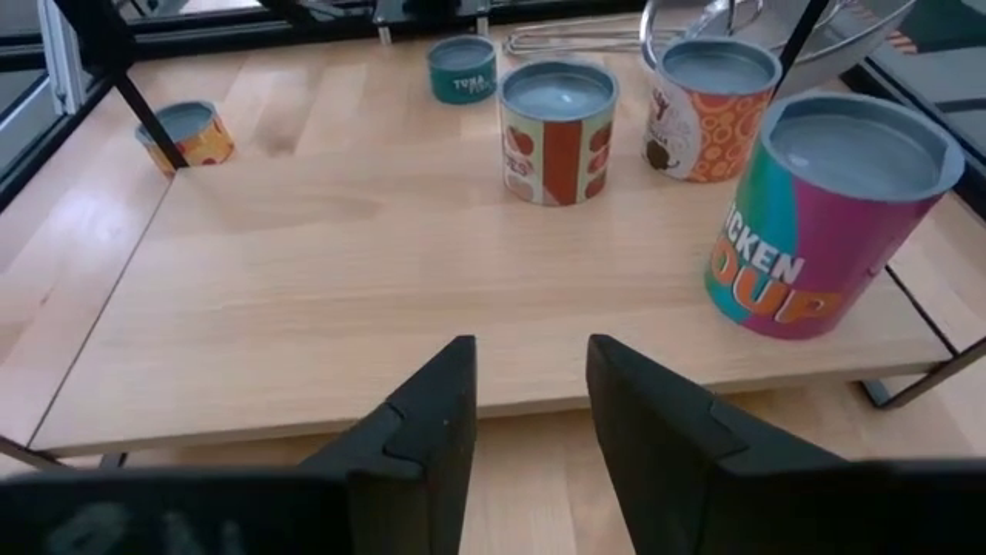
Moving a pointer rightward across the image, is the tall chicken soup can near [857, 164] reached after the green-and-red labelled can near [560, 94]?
yes
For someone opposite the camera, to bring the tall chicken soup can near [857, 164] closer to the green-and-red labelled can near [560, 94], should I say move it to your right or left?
right
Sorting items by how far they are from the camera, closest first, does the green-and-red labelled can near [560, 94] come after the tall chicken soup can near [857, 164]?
yes
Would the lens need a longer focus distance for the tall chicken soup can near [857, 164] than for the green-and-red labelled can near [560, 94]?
no
